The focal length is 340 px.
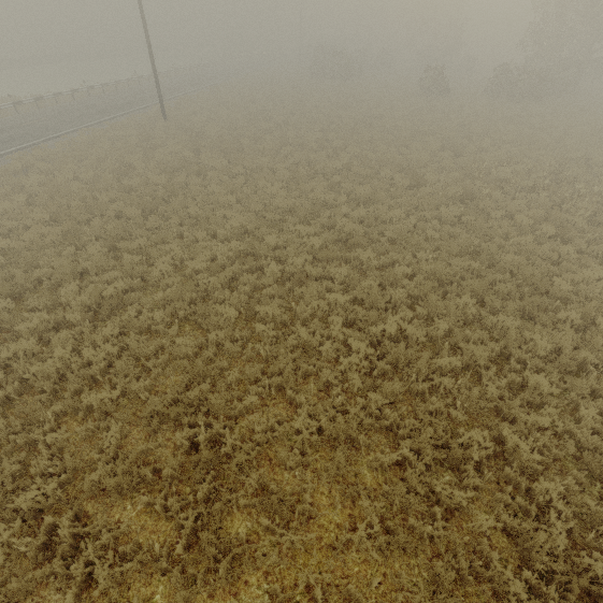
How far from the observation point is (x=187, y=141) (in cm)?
1974

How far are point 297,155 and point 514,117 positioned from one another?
61.3 ft

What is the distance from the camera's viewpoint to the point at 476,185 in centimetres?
1525

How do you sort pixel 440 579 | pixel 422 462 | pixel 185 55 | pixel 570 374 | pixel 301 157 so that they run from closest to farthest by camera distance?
pixel 440 579, pixel 422 462, pixel 570 374, pixel 301 157, pixel 185 55

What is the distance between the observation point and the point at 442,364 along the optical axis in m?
7.39

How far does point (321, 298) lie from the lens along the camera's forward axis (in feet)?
31.7

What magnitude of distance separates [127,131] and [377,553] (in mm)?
25217

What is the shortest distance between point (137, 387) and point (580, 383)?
9.07 m

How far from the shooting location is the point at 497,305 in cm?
904

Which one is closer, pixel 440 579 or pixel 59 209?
pixel 440 579

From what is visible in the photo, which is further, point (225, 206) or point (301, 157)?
point (301, 157)

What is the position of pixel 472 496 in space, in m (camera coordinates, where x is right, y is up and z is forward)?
(2.64, -3.01, 5.20)

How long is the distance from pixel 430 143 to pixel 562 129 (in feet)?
34.2

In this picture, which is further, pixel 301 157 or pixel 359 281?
pixel 301 157

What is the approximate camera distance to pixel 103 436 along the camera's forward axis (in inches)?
242

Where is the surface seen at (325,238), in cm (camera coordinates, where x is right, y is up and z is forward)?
(82, 215, 1182)

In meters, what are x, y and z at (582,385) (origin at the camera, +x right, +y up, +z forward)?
(5.76, -1.73, 6.95)

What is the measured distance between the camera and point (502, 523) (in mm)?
4821

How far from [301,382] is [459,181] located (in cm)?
1332

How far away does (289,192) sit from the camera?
51.2 feet

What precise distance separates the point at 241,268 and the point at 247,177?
7609 millimetres

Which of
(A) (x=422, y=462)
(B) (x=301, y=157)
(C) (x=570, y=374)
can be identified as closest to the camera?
(A) (x=422, y=462)
